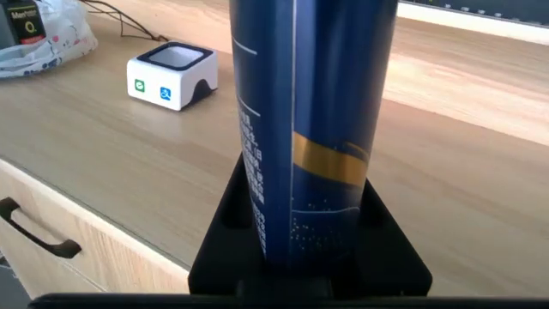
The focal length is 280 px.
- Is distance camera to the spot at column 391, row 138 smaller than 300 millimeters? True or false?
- false
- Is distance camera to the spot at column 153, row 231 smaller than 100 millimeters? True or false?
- false
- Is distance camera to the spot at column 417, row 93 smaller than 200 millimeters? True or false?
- false
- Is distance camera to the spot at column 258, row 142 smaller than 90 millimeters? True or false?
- true
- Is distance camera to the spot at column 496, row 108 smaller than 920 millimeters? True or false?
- true
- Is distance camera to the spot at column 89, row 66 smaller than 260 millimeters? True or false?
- false
